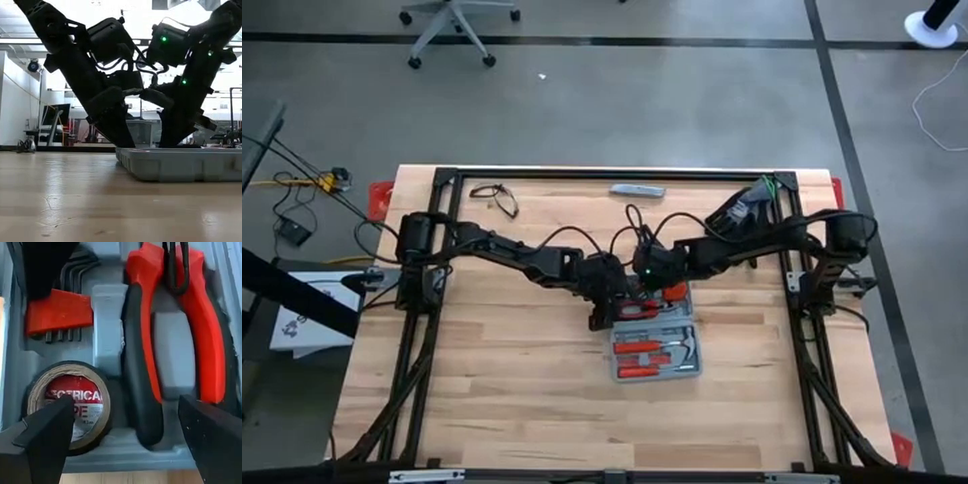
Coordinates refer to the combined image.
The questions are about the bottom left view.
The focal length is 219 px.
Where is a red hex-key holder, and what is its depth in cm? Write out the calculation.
Position in the image: (59, 314)
Opposite edges: (27, 314), (90, 304)
Size in pixels = sqrt((90 - 27)**2 + (314 - 304)**2) = 64 px
Actual size ~ 3.3 cm
Depth = focal length * actual size / size in pixels = 219 * 3.3 / 64 = 11.3 cm
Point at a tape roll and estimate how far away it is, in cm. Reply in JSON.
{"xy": [72, 402], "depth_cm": 10.0}
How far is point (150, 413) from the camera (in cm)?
9.4
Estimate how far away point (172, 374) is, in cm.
10.1
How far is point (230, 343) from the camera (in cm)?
10.8
